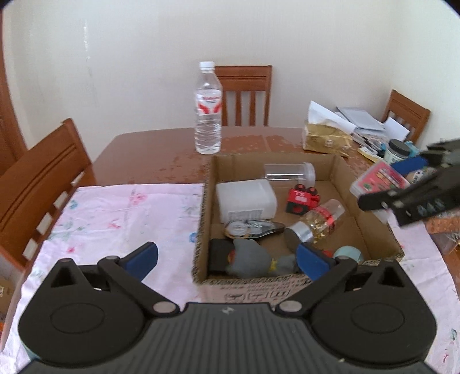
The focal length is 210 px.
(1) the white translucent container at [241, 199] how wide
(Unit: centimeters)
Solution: In reality, the white translucent container at [241, 199] is 8.4 centimeters wide.
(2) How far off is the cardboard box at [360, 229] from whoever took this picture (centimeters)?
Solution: Measured from the camera, the cardboard box at [360, 229] is 29.7 centimeters away.
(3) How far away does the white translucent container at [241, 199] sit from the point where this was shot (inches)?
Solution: The white translucent container at [241, 199] sits 12.1 inches from the camera.
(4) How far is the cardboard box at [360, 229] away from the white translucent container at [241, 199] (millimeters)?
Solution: The direct distance between the cardboard box at [360, 229] and the white translucent container at [241, 199] works out to 202 millimeters.
